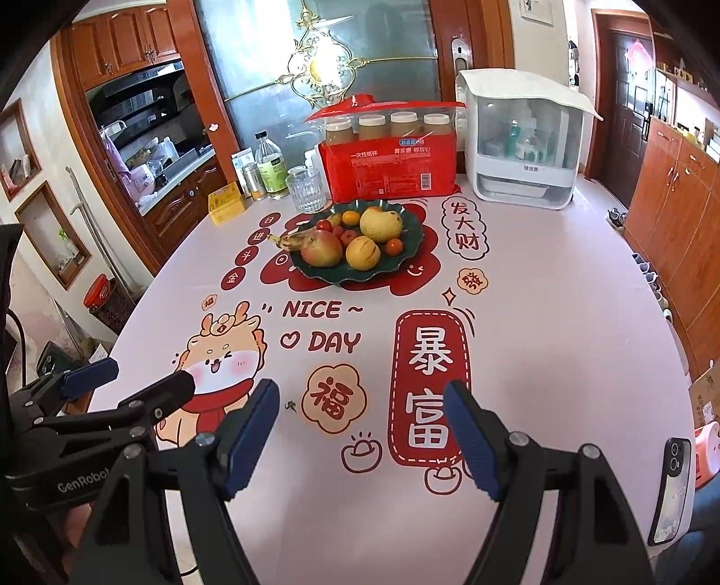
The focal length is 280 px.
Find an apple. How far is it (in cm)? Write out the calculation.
Pixel: (321, 248)
Opposite edges: (300, 248), (342, 248)
Apparent size = 342 − 300 = 42 px
Actual size ≈ 6.8 cm
Distance = focal length × actual size / apparent size = 280 × 6.8 / 42 = 45.3 cm
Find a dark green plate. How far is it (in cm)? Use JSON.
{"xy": [411, 236], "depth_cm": 45.8}
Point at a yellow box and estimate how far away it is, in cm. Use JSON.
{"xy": [226, 202], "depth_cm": 65.5}
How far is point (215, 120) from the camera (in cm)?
58.8
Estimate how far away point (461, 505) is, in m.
0.215
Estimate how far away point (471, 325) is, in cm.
35.0
